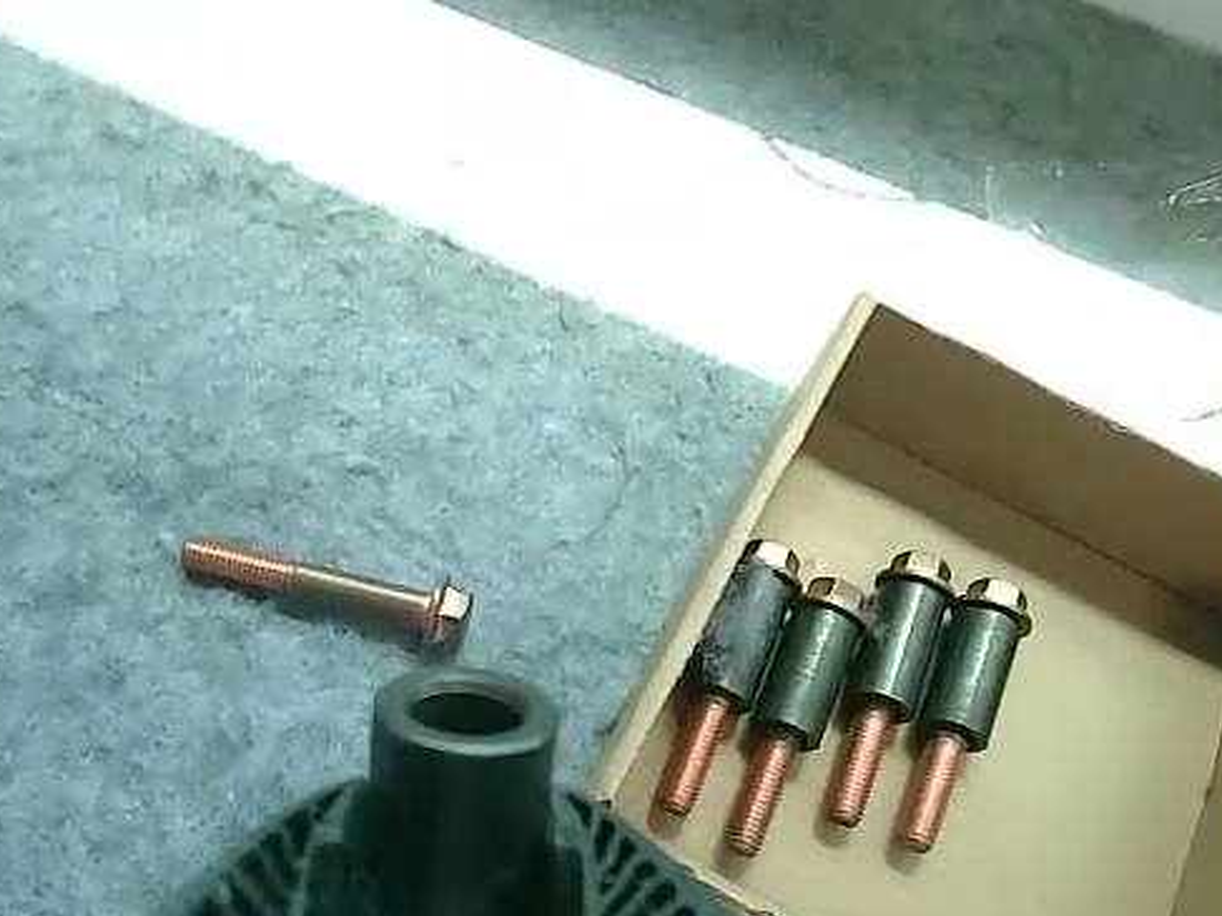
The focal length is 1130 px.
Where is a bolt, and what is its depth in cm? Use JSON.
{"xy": [327, 585], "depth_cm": 28.5}
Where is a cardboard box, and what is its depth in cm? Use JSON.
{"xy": [1087, 452], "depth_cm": 29.3}
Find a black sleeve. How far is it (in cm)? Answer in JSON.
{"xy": [455, 841], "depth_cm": 11.0}
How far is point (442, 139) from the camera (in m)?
0.351
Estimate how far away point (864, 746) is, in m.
0.281
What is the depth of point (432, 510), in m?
0.304
